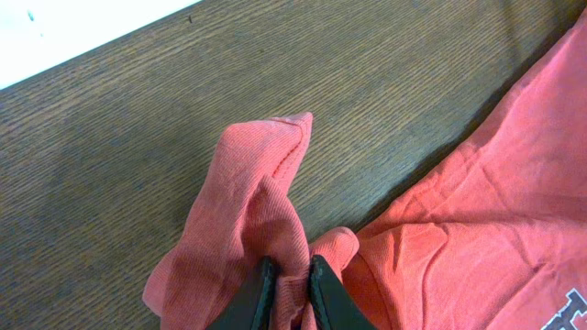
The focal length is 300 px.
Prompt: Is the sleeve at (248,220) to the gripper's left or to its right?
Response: Left.

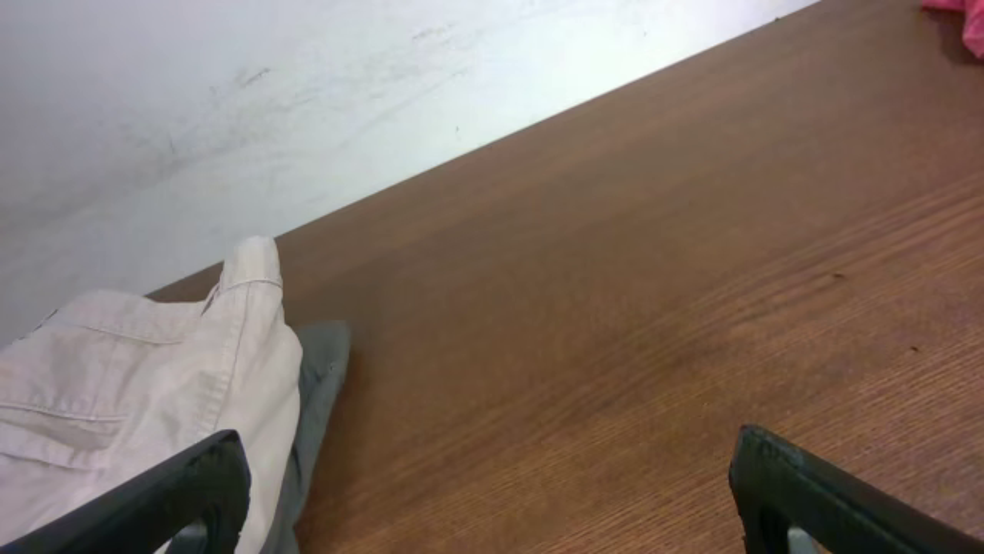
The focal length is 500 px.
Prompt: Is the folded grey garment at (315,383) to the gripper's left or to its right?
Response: Left.

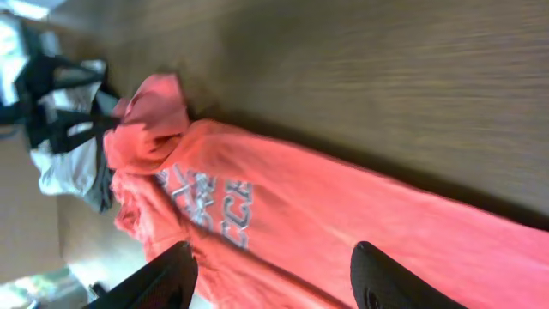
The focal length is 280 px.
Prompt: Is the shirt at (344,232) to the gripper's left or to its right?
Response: Right.

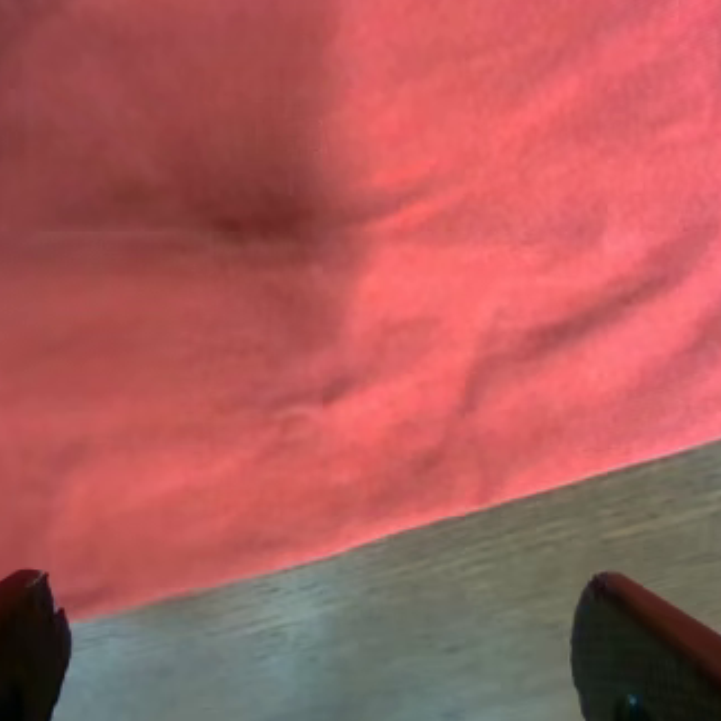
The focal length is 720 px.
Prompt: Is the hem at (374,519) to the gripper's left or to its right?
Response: Right.

